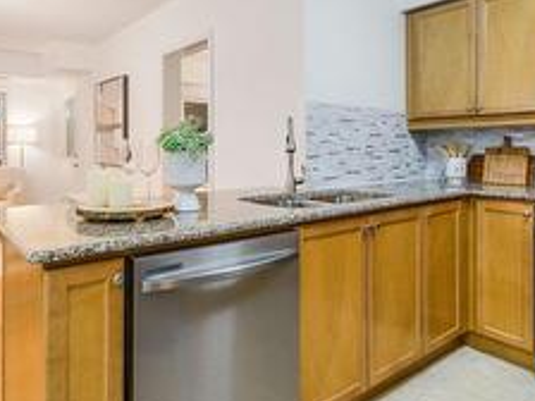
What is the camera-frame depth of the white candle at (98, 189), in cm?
154.9
